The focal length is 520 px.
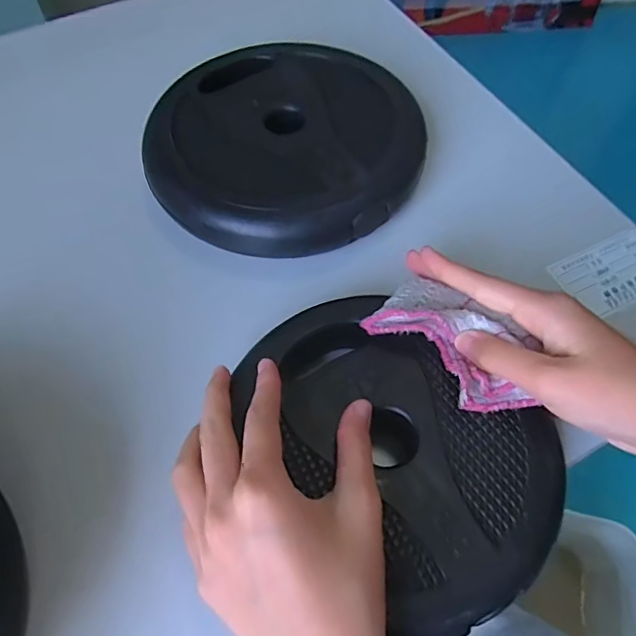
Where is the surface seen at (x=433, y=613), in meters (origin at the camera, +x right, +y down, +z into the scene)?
(0.051, 0.129, 0.229)

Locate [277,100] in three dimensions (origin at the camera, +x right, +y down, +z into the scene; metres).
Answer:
(-0.031, -0.164, 0.396)

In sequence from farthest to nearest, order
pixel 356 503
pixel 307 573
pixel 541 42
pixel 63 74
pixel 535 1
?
pixel 541 42 > pixel 535 1 > pixel 63 74 > pixel 356 503 > pixel 307 573

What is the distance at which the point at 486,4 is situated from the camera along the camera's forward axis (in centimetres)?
175.4

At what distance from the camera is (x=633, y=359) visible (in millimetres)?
243

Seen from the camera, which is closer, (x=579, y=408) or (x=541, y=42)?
(x=579, y=408)

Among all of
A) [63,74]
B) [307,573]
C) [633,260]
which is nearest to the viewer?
[307,573]

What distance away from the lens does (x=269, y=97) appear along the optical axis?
39.7cm

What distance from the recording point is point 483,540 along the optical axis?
243mm

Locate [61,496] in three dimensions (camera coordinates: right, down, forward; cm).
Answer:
(-14.9, 10.3, 30.4)

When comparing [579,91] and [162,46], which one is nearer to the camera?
[162,46]

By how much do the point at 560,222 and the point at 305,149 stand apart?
0.640 feet

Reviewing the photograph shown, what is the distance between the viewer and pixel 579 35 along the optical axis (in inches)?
73.93

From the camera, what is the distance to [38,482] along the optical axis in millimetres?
303

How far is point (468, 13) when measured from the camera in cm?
178.5

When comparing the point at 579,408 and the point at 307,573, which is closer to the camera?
the point at 307,573

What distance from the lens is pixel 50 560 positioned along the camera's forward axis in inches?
11.02

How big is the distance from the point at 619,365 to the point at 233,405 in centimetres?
18.7

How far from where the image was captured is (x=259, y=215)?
337 mm

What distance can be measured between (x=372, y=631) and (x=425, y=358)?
13.8 centimetres

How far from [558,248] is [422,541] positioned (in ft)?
0.777

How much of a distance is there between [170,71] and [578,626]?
1032 mm

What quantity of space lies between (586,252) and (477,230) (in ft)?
0.250
